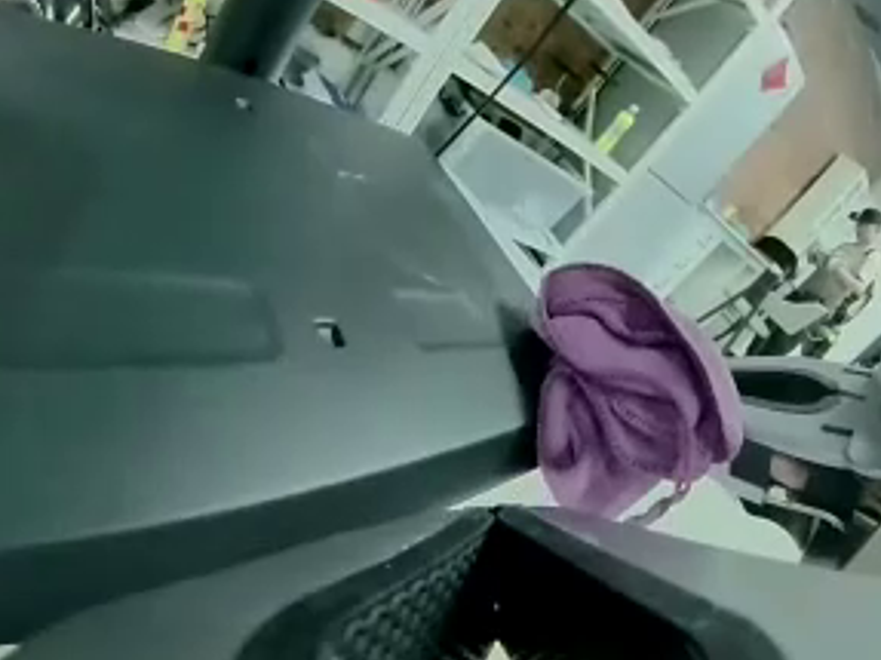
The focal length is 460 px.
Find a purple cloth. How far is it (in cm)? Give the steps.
Location: (636, 403)
Opposite edges: (640, 283), (640, 495)
Apparent span = 495 - 283 = 212 px
Physical span ~ 9.0 cm
Depth = focal length * physical span / apparent span = 460 * 9.0 / 212 = 19.5 cm
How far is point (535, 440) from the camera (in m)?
0.195
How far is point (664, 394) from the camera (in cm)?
17.6
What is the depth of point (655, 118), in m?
1.815
